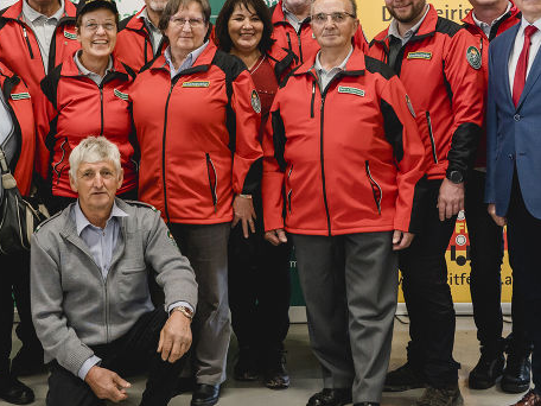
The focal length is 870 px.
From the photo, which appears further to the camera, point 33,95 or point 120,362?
point 33,95

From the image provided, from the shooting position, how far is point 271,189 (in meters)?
3.40

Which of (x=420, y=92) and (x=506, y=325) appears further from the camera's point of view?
(x=506, y=325)

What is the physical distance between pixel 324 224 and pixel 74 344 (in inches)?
39.2

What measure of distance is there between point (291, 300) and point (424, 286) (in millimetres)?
1851

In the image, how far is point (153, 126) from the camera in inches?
132

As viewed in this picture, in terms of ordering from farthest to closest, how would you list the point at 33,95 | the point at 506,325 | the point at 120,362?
the point at 506,325
the point at 33,95
the point at 120,362

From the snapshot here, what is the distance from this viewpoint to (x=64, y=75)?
3.45 m

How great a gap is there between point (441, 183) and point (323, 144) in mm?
487

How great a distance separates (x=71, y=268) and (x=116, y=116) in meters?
0.68

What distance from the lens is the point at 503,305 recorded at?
5.15m

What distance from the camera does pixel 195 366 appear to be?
3.60 meters

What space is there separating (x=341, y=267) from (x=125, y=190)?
0.92 metres

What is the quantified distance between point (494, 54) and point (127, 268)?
1.54 metres

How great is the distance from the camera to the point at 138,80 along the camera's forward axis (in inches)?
135

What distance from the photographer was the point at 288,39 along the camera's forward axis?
12.7 feet

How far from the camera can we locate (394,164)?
3241 millimetres

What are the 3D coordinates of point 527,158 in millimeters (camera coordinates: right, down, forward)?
(872, -152, 2986)

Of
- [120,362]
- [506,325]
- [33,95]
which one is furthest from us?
[506,325]

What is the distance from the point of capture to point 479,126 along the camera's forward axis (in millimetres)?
3258

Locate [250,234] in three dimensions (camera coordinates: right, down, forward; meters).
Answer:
(-0.08, 0.13, 3.61)

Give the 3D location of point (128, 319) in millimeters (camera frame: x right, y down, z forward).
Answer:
(-505, 416, 3109)

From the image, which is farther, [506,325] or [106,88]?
[506,325]
